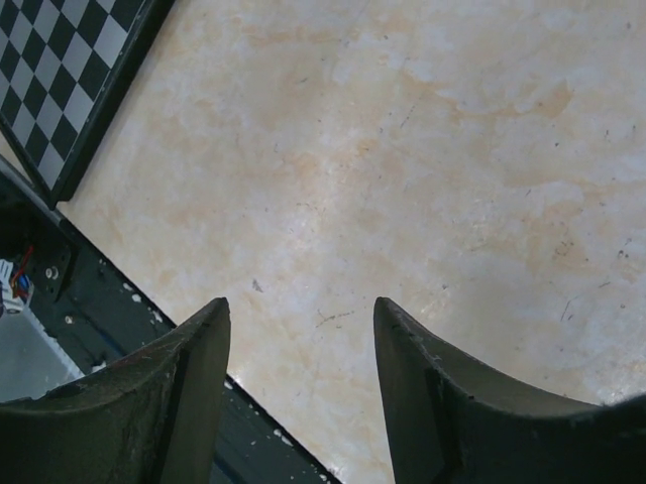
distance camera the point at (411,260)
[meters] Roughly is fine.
0.28 m, roughly.
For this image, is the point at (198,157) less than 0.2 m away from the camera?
no
